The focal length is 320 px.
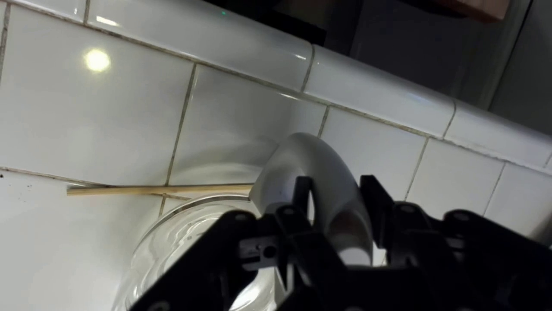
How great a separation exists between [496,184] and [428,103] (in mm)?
138

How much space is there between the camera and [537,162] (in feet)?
1.17

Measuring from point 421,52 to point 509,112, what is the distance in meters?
0.29

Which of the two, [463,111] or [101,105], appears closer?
[101,105]

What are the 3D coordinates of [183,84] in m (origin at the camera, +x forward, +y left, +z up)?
(0.231, 0.069, 0.053)

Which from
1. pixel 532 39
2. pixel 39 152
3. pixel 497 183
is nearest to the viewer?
pixel 39 152

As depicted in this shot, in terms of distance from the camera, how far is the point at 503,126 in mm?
329

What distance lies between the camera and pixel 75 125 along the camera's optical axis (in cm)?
21.8

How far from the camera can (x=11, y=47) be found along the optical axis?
0.20 m

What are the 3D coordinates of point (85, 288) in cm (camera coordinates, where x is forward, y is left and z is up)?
(24.6, 15.0, -10.2)

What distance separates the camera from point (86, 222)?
23.4 centimetres

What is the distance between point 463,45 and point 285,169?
25.33 inches

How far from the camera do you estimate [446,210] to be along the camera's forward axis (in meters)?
0.33

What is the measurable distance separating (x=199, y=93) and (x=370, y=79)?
144mm

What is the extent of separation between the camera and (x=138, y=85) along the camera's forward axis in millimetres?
222

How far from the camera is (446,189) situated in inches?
12.87

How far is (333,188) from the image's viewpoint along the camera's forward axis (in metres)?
0.15

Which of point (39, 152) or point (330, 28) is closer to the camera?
point (39, 152)

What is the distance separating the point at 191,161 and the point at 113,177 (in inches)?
2.22

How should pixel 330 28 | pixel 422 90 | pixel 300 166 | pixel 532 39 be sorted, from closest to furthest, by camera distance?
pixel 300 166 < pixel 422 90 < pixel 532 39 < pixel 330 28

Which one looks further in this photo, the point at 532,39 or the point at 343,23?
the point at 343,23

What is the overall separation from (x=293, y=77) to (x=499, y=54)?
1.770ft

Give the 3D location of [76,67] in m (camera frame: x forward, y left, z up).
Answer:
(0.210, 0.133, 0.060)
